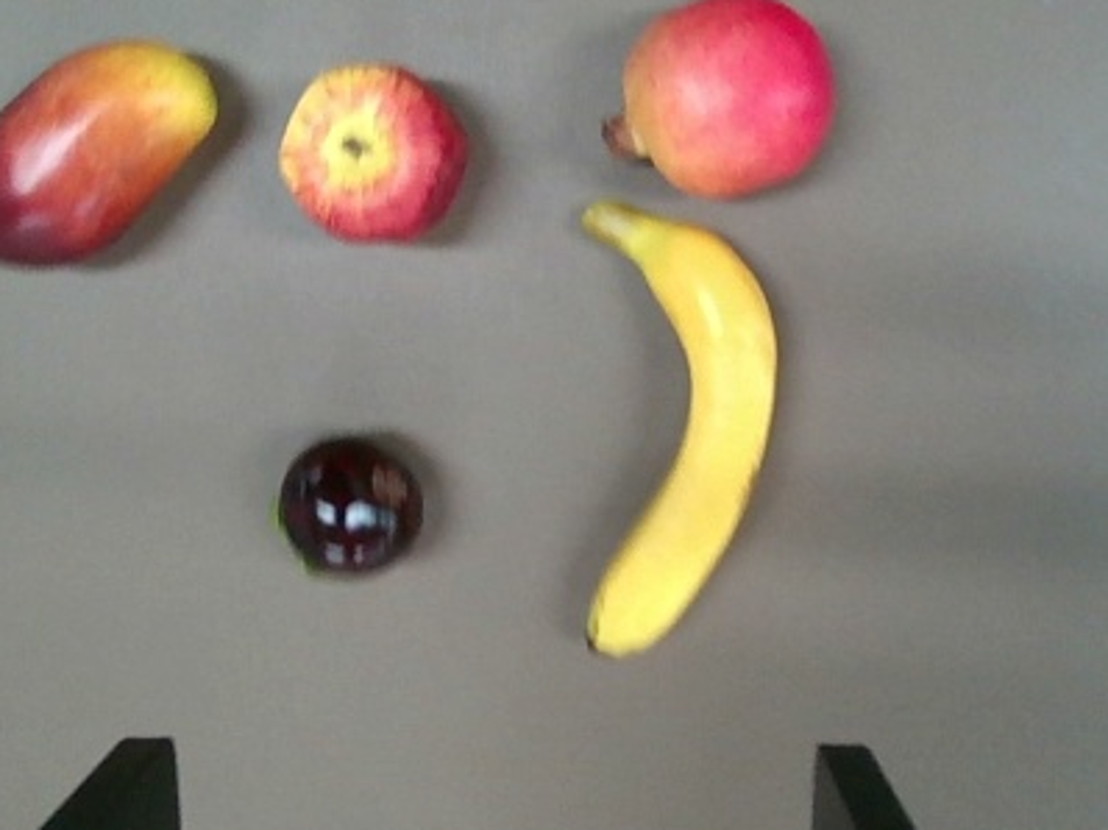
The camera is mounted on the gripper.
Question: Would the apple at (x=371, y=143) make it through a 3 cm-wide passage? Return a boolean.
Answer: false

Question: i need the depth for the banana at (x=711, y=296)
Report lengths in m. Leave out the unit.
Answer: 0.427

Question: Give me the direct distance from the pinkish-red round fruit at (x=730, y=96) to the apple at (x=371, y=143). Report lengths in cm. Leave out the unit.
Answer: 13.2

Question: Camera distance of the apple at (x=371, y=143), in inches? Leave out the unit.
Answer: 15.7

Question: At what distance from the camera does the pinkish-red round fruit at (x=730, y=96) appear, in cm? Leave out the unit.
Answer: 38.0

